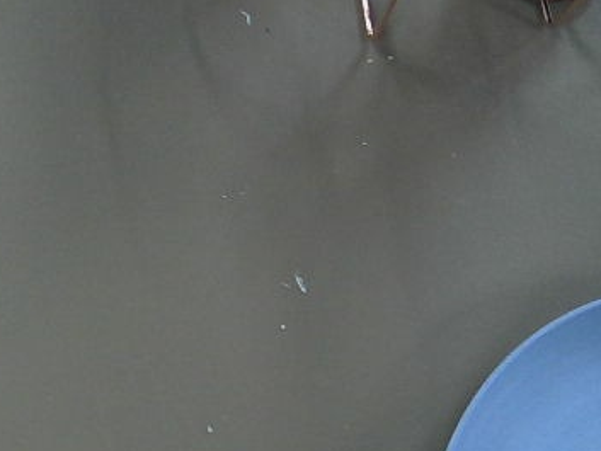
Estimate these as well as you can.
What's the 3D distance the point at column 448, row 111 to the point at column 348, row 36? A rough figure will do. 58 millimetres
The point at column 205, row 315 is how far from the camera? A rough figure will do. 334 millimetres
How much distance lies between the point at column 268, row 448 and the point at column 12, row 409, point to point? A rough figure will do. 106 millimetres
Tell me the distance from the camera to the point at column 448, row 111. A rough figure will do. 375 millimetres
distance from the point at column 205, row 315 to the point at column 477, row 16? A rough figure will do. 194 millimetres
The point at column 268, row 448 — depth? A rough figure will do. 323 millimetres
